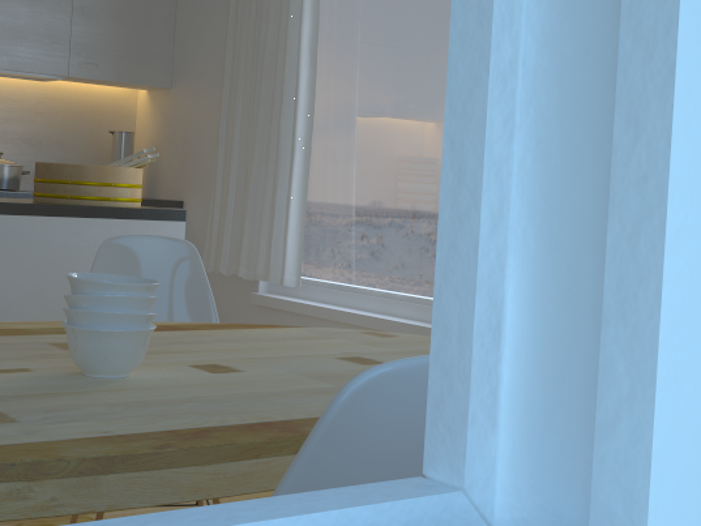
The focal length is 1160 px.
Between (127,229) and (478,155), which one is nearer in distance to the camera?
(478,155)

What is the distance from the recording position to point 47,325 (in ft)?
8.02

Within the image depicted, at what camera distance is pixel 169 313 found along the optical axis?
3.08 metres

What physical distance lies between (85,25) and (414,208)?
2187mm

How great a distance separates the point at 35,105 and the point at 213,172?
3.62ft

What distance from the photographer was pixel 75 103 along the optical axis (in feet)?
20.6

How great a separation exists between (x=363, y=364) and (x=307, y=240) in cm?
321

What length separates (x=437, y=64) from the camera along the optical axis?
15.3ft

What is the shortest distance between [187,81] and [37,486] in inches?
194

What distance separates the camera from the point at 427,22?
472 cm

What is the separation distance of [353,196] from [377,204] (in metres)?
0.17

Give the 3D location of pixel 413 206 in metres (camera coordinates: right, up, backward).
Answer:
(0.26, 0.23, -4.78)

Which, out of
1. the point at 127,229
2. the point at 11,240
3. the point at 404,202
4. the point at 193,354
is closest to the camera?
the point at 193,354

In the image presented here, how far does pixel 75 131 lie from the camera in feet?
20.6

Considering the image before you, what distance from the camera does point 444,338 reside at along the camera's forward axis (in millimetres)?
221

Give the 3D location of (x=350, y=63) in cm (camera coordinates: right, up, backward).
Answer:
(0, 89, -512)

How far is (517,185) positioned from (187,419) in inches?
55.0

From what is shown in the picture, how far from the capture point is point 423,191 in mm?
4735

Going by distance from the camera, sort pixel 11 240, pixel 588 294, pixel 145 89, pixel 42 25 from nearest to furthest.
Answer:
pixel 588 294 → pixel 11 240 → pixel 42 25 → pixel 145 89

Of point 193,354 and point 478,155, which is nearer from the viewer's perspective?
point 478,155

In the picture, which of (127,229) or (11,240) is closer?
(11,240)

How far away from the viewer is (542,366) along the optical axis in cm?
21

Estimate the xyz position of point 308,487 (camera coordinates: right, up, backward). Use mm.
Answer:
(-37, -200, -1043)
